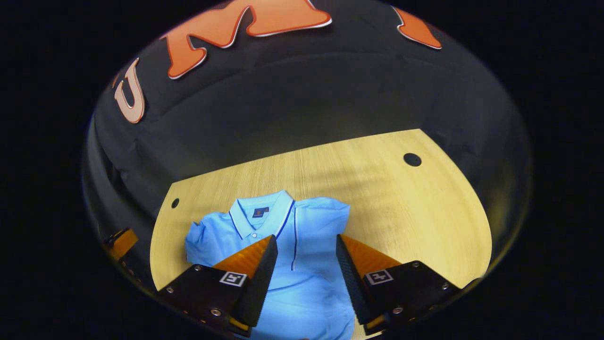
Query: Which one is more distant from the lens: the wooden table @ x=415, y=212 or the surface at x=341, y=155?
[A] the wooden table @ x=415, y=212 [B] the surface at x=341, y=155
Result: B
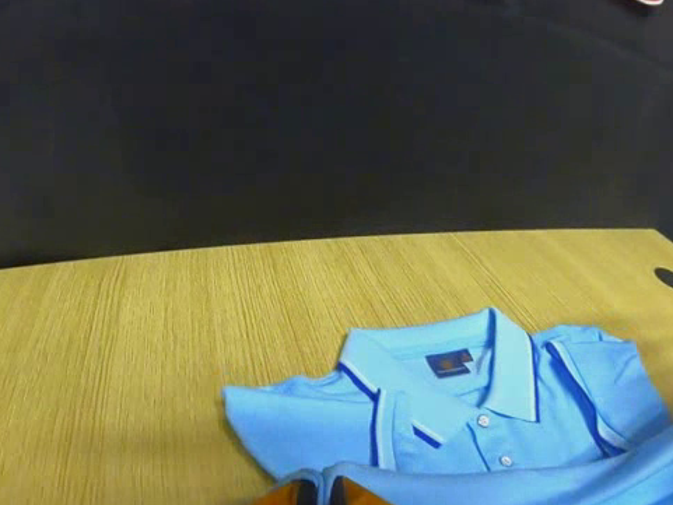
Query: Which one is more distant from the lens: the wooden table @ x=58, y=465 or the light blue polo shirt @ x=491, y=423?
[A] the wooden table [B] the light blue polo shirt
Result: B
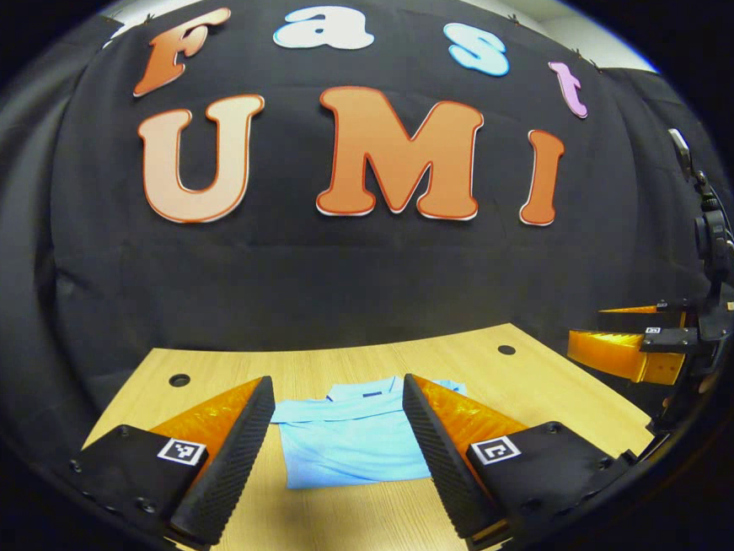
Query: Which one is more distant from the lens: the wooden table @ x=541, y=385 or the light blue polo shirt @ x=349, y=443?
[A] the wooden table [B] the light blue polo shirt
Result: A
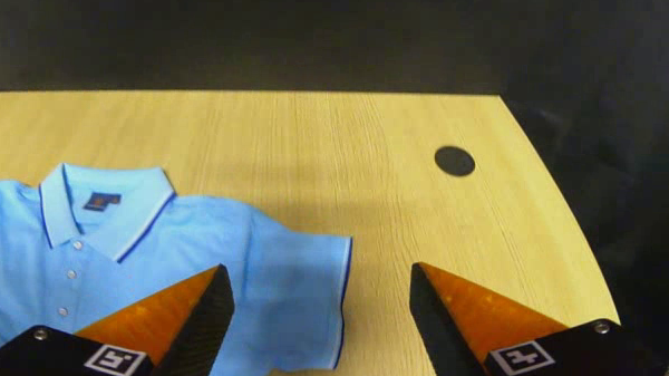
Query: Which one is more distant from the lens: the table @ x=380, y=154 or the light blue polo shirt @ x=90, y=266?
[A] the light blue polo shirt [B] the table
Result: B
